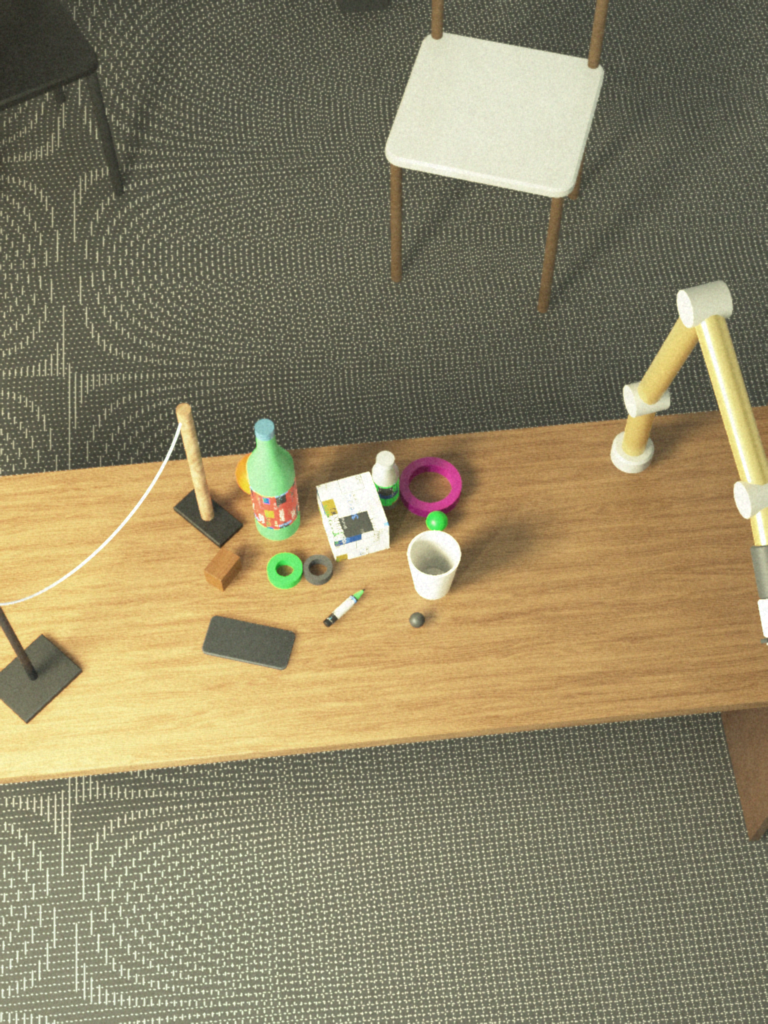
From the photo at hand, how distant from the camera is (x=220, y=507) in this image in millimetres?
2558

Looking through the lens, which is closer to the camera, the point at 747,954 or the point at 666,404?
the point at 666,404

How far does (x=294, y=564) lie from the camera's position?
98.40 inches

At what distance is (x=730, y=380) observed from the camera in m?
2.099

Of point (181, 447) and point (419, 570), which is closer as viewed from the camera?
point (419, 570)

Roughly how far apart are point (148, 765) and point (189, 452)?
1.639ft

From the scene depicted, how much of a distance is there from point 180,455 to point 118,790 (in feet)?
2.717

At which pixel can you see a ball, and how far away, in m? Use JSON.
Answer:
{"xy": [437, 521], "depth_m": 2.520}

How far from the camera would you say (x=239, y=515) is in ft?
8.424

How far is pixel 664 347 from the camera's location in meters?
2.250

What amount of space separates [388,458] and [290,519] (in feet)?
0.642

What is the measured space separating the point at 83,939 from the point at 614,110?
254.6cm

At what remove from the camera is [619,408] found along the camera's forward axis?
141.64 inches

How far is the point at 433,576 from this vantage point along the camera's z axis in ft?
7.833

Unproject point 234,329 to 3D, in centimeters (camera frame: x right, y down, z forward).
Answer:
(-37.3, -45.5, 372.1)

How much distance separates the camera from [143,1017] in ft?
9.574

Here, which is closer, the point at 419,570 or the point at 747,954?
the point at 419,570

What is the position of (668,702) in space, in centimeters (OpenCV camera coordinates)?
(45.7, 30.6, 239.4)
